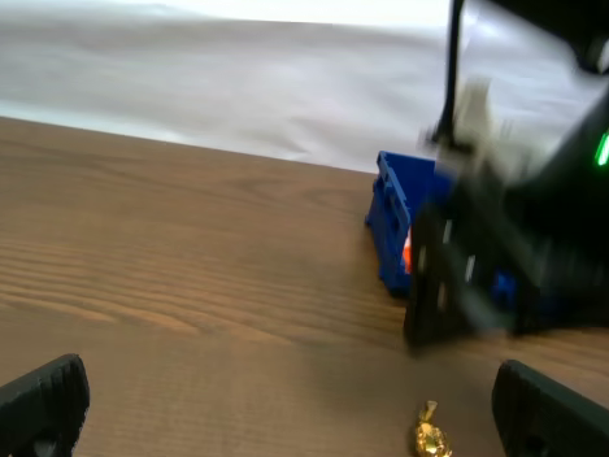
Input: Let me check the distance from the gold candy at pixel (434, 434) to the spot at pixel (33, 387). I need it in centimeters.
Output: 25.1
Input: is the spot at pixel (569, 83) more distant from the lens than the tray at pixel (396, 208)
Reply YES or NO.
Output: YES
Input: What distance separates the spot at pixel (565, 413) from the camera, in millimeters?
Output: 72
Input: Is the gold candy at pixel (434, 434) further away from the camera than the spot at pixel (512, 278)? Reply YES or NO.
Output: YES
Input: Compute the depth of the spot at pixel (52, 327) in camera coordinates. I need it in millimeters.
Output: 292
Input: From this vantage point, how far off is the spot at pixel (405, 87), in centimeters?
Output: 55.6
